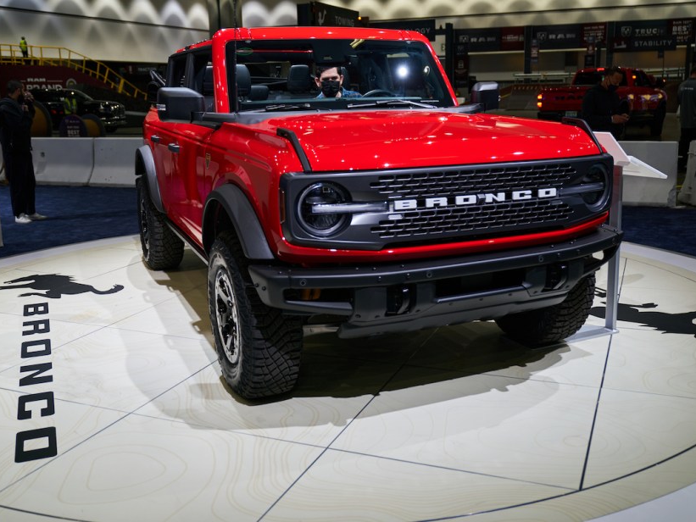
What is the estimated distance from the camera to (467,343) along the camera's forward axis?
4.29 metres

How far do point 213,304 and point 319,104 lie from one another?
4.33 ft

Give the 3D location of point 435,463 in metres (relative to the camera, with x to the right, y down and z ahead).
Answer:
(0.35, 0.82, 2.89)

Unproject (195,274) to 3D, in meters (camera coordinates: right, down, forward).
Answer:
(-1.31, 0.11, 6.12)

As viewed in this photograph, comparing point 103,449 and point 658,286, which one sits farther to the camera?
point 658,286

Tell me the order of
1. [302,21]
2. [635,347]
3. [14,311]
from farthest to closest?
[302,21], [14,311], [635,347]

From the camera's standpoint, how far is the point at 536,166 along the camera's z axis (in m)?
3.23

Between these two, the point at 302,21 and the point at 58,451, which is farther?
the point at 302,21

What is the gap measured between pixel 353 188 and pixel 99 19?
3405 centimetres

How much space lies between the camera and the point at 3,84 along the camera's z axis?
22.5 metres

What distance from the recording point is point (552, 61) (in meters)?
34.5

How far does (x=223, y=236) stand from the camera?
3477mm

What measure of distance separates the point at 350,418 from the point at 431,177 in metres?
1.18

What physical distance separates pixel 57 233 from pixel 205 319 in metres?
4.45

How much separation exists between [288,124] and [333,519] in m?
1.85

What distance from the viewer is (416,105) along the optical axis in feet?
13.9

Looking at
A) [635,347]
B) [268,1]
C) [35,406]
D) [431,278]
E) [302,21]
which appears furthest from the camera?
[268,1]

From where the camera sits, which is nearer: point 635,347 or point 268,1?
point 635,347

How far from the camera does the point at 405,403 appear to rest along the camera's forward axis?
11.4 feet

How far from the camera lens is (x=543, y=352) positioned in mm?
4100

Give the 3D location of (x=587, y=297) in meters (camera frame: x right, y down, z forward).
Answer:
(1.34, 0.21, 3.97)

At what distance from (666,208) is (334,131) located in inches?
279

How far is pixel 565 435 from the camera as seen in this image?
10.2 ft
